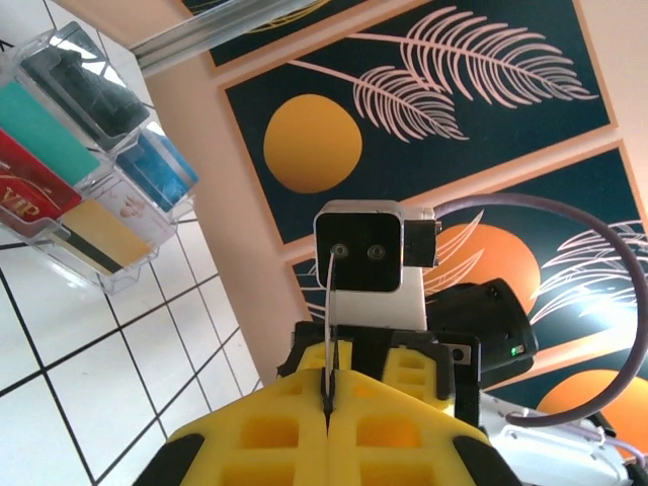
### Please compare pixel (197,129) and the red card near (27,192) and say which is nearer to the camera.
It looks like the red card near (27,192) is nearer.

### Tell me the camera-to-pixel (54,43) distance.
Close to 299 mm.

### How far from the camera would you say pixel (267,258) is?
Roughly 756 mm.

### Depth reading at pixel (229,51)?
About 726 mm from the camera.

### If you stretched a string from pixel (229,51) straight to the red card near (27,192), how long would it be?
It comes to 524 mm.

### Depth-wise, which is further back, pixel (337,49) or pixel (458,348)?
That would be pixel (337,49).

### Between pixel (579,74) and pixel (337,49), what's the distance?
Approximately 418 mm.

